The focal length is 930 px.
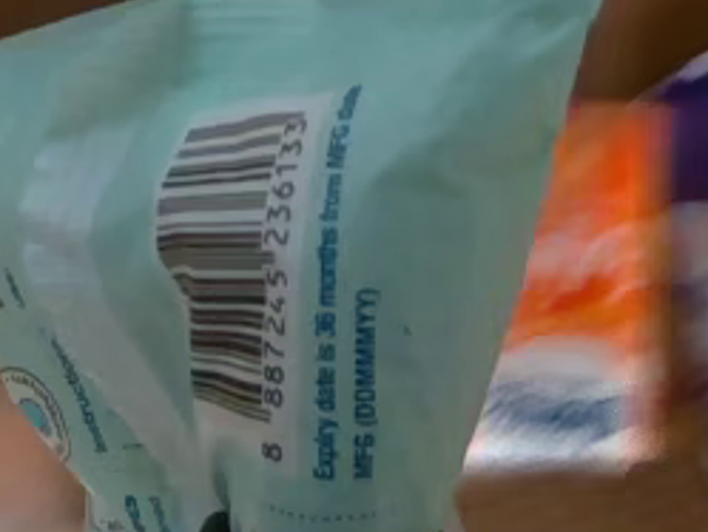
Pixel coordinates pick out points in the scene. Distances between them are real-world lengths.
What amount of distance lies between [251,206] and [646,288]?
0.128 meters

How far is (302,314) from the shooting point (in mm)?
74

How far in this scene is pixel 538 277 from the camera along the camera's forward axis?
0.181 meters

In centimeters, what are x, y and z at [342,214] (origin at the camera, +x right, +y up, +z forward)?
(-0.1, 0.4, 7.5)

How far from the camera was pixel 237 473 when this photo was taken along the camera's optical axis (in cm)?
7.7

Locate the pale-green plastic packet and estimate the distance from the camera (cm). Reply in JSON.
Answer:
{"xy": [390, 143], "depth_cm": 7.6}

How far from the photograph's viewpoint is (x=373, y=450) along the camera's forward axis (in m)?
0.073

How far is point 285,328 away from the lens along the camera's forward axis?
0.244ft

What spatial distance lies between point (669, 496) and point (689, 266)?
6.0 cm

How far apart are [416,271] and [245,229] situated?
0.016 m

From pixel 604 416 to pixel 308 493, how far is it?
0.123m

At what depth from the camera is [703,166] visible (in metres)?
0.202

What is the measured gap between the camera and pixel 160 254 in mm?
90

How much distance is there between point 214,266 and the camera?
8.2 centimetres

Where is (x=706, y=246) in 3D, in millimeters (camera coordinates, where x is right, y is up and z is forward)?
(77, 4, 206)
